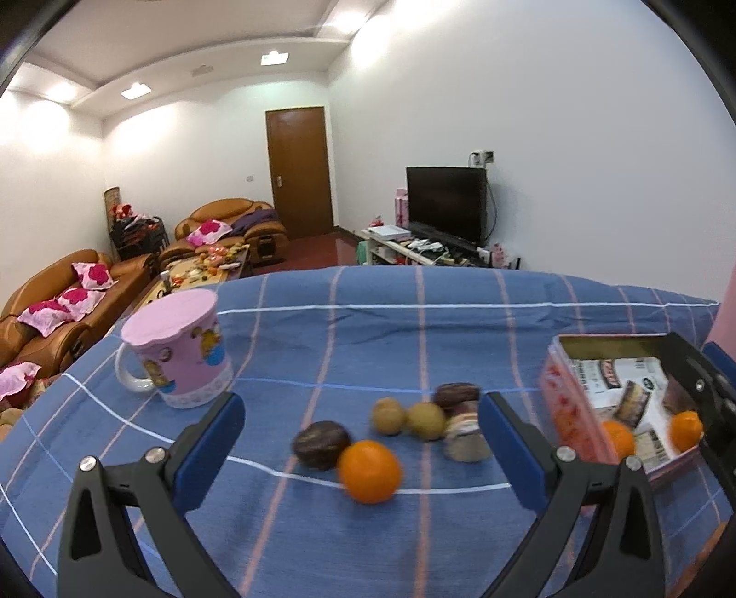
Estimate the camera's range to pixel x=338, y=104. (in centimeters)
I'd say 318.5 cm.
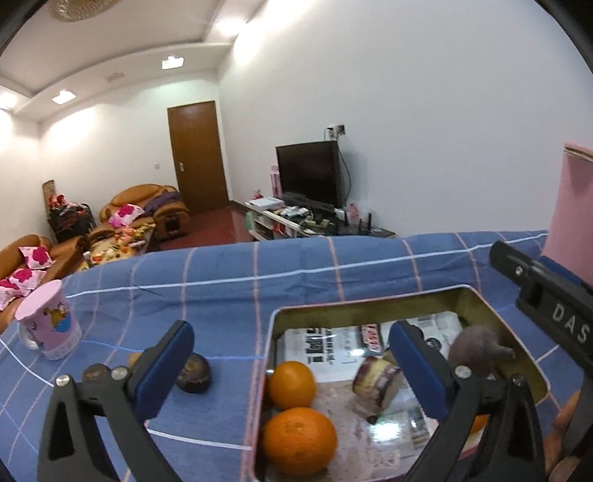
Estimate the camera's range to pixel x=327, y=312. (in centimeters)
I'd say 20.3 cm.
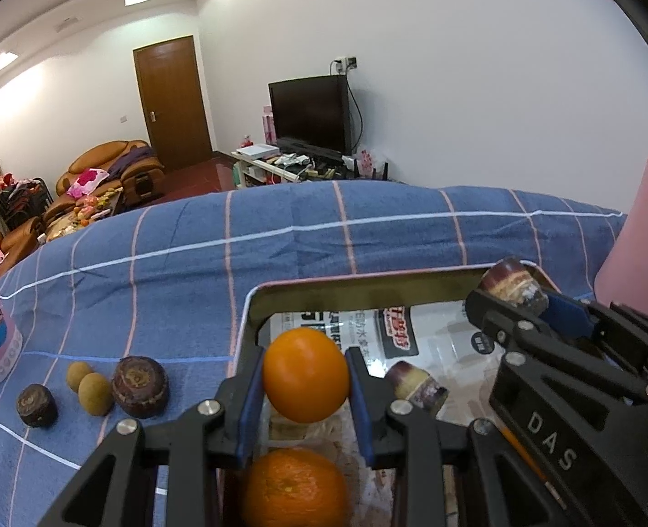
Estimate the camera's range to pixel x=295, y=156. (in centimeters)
I'd say 167.6 cm.
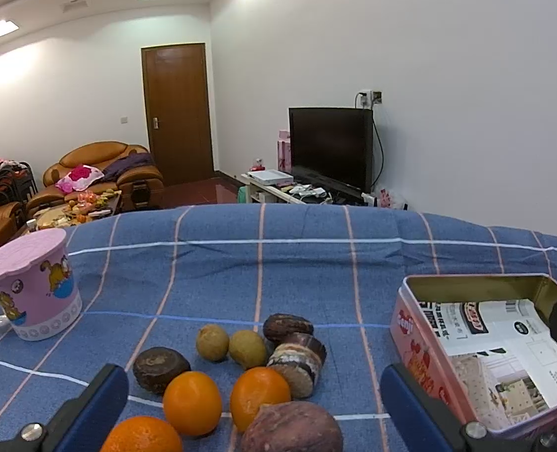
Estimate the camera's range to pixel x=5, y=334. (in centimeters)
I'd say 20.8 cm.
